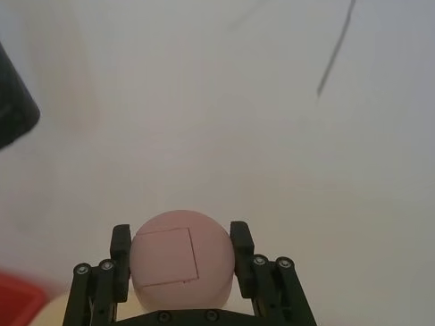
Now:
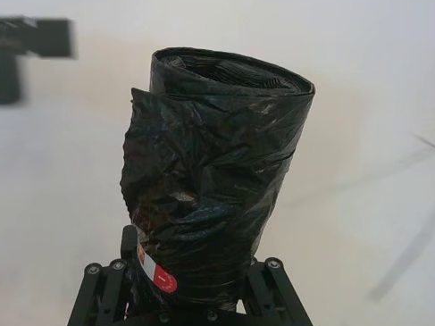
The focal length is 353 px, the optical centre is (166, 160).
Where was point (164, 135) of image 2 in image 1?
moved
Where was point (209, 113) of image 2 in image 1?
moved
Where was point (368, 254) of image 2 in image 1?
[297, 51]
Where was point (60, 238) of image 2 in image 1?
[54, 130]
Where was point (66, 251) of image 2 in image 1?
[62, 140]
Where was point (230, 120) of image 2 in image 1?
moved
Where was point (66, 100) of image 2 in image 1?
[20, 3]
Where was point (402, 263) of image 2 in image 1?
[325, 48]
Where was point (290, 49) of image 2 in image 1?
out of view
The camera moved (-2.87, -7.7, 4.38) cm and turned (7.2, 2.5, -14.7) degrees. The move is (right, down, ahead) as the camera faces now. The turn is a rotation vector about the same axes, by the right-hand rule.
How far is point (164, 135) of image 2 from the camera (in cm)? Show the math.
In image 1: it moved, so can't triangulate
Depth by eye ≈ 9.3 cm
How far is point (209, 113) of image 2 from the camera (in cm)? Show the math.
In image 1: it moved, so can't triangulate
Depth by eye ≈ 8.5 cm
